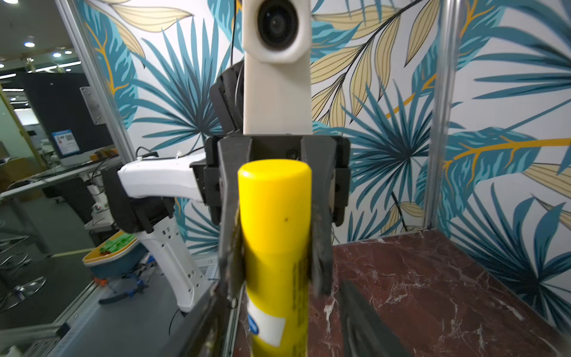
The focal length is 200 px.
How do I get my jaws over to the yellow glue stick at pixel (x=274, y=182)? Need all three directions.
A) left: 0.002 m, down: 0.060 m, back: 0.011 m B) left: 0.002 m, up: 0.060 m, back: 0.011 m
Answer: B
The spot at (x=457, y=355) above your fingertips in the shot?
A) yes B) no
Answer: B
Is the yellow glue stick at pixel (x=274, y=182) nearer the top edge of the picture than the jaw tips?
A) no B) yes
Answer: B
